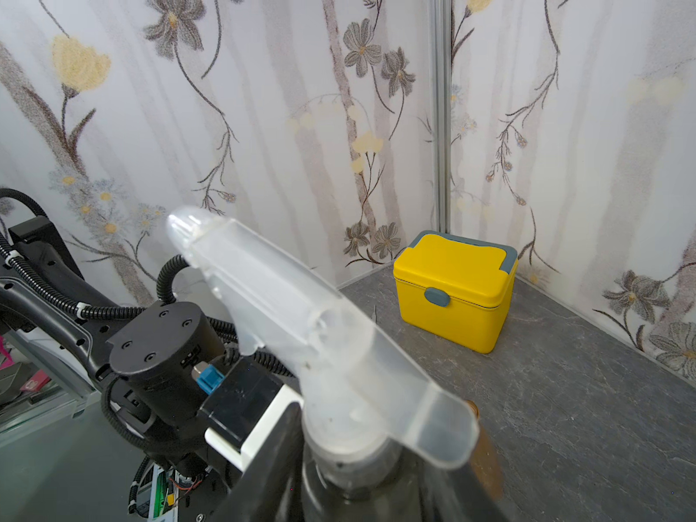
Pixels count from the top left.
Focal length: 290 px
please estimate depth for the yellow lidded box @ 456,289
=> That's 53 cm.
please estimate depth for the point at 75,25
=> That's 47 cm.
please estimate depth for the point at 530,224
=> That's 67 cm.
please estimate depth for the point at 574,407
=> That's 48 cm.
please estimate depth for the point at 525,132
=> That's 60 cm.
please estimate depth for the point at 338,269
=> That's 88 cm.
